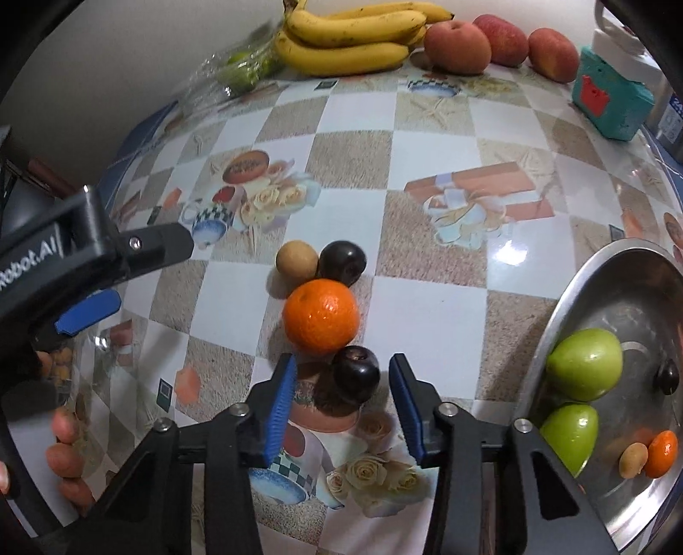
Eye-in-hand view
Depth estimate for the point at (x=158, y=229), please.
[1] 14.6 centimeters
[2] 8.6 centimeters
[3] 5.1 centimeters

[2] 8.6 centimeters

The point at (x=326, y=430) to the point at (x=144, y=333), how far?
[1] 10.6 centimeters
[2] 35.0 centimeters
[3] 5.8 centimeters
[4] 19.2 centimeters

[4] 19.2 centimeters

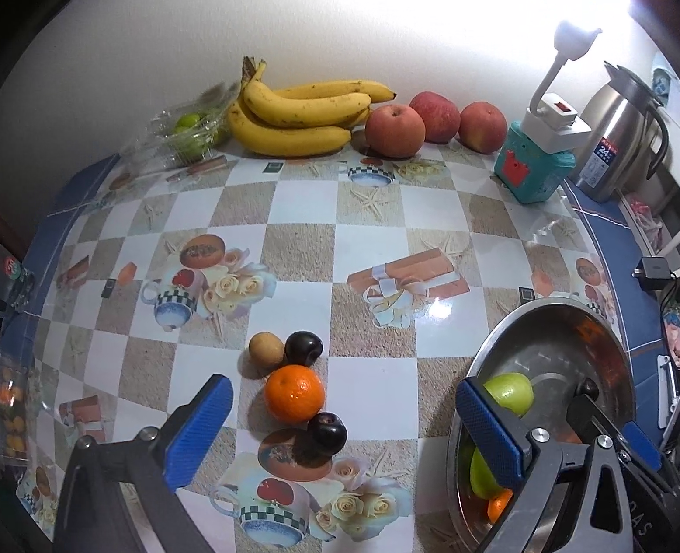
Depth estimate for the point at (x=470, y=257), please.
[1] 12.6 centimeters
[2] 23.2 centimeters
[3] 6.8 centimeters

[2] 23.2 centimeters

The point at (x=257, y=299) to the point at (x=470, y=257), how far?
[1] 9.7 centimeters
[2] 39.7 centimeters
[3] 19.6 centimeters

[3] 19.6 centimeters

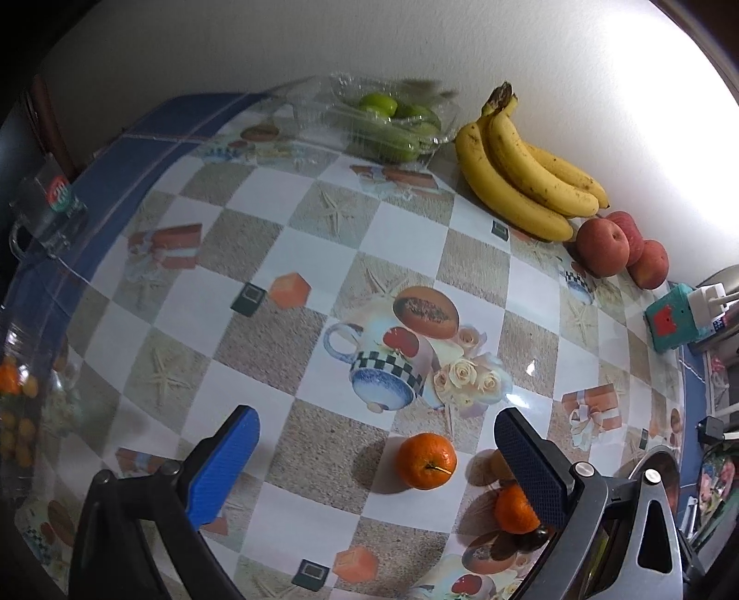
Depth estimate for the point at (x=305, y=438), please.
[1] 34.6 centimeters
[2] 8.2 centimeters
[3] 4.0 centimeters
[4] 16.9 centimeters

[4] 16.9 centimeters

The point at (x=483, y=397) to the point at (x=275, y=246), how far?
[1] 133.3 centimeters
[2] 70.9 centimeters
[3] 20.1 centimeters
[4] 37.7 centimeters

[3] 20.1 centimeters

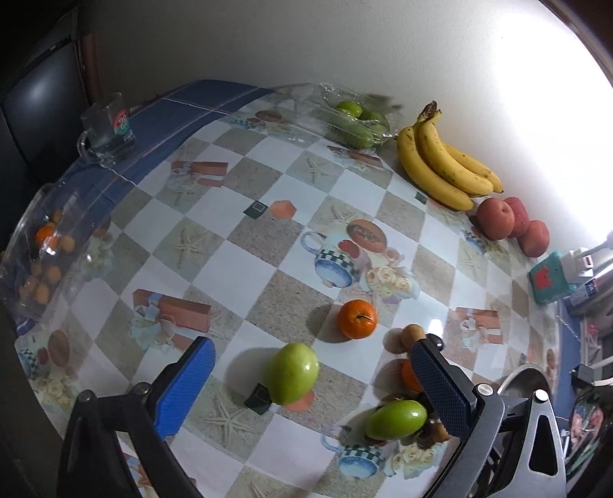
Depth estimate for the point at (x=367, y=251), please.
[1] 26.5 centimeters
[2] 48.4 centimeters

[1] 26.5 centimeters

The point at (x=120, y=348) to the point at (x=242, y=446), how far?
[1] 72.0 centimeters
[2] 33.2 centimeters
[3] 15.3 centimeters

[3] 15.3 centimeters

